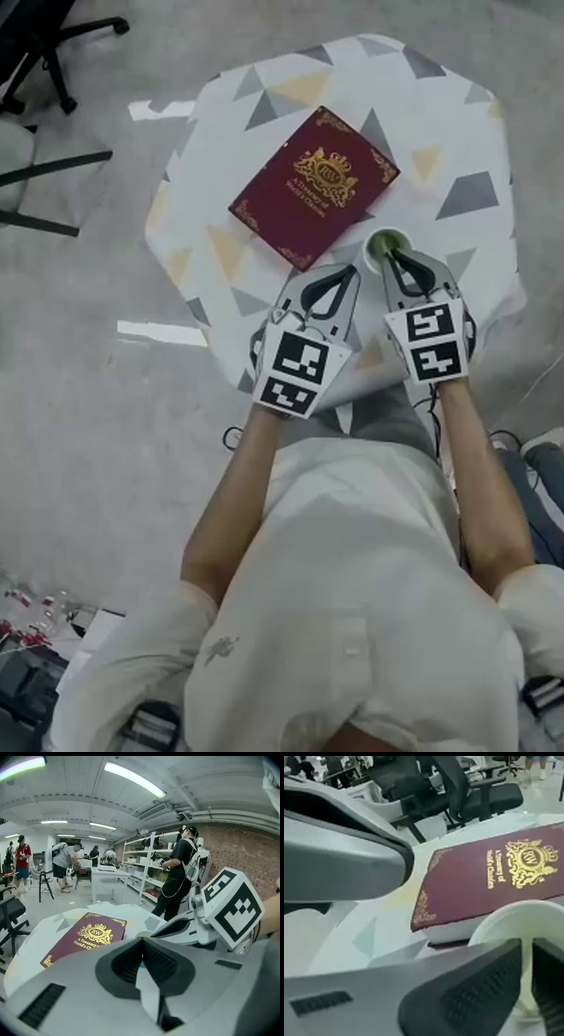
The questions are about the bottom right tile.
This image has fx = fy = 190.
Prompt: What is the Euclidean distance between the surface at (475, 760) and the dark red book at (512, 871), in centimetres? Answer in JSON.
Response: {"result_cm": 381}

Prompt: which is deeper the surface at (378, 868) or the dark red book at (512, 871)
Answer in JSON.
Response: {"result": "dark red book at (512, 871)"}

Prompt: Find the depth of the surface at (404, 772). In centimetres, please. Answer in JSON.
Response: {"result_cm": 188}

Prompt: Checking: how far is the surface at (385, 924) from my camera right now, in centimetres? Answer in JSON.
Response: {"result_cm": 32}

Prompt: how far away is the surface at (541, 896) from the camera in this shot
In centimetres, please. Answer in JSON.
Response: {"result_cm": 16}

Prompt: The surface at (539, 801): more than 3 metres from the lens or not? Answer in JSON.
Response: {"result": false}

